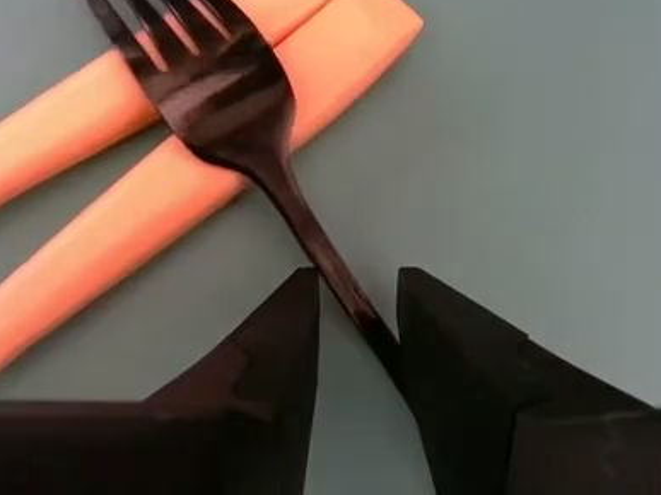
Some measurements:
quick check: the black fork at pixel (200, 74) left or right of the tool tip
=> left
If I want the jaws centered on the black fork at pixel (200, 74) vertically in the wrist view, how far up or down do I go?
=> up by 4 centimetres
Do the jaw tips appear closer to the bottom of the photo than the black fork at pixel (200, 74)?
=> yes
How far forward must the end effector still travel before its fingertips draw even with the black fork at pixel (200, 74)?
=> 1 centimetre
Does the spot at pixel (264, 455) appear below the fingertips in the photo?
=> yes
